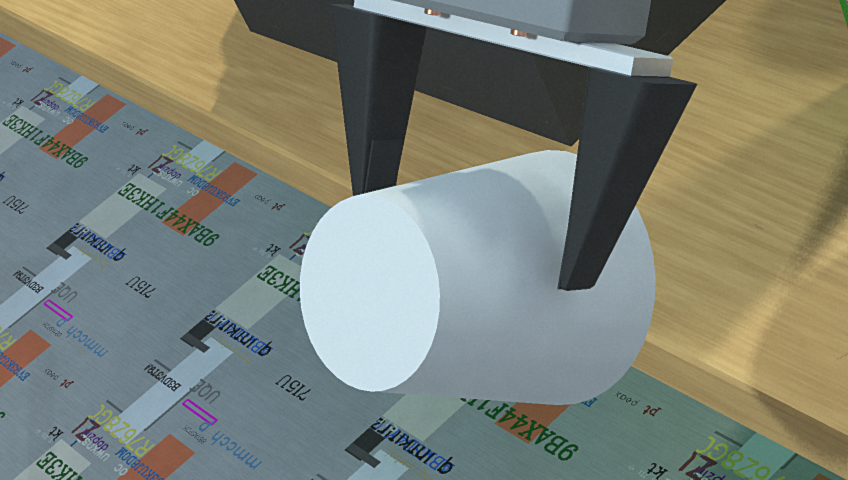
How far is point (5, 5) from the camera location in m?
1.277

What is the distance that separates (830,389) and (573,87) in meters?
0.223

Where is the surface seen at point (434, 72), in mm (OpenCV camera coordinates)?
(5, -82, 1007)

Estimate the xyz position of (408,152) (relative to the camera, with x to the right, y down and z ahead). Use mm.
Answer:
(-8, -42, 999)

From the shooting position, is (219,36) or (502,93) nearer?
(502,93)

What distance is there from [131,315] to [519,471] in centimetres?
59.0

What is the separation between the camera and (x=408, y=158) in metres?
0.996

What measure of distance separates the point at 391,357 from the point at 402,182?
406 mm

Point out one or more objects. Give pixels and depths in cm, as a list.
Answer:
- cup (473, 289): 57.6 cm

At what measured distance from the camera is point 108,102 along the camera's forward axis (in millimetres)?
2645

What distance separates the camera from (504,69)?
950 mm

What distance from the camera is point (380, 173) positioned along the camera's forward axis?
63.8 cm

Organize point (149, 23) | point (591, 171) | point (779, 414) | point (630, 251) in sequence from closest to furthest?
point (591, 171)
point (630, 251)
point (779, 414)
point (149, 23)

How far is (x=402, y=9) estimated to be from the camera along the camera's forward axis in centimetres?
61.8

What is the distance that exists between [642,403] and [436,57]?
94.1cm

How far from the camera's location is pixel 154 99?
1151mm

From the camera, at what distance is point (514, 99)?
37.94 inches

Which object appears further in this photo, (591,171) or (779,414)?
(779,414)
